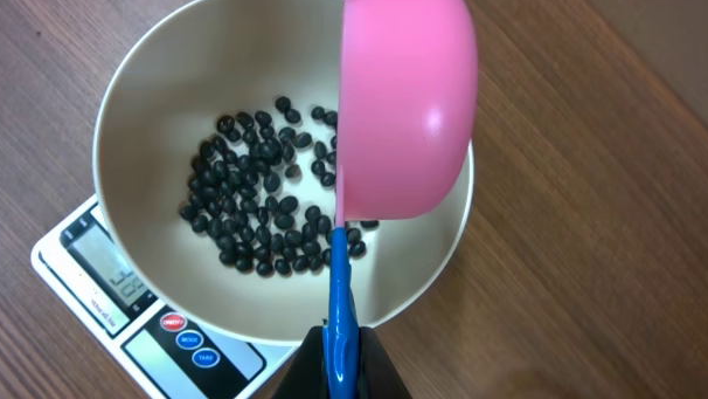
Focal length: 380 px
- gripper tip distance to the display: 0.195 m
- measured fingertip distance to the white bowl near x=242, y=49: 0.169 m
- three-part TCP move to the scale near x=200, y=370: Left by 0.084 m, down by 0.107 m and forward by 0.088 m
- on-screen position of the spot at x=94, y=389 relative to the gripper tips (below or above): Below
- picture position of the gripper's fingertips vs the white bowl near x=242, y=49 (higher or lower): Lower
